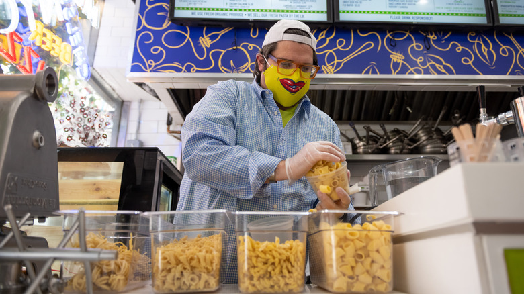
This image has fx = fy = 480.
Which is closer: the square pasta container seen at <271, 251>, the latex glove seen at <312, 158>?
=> the square pasta container
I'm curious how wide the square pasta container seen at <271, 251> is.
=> 17.6 centimetres
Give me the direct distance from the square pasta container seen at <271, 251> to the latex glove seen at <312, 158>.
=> 35.1 centimetres
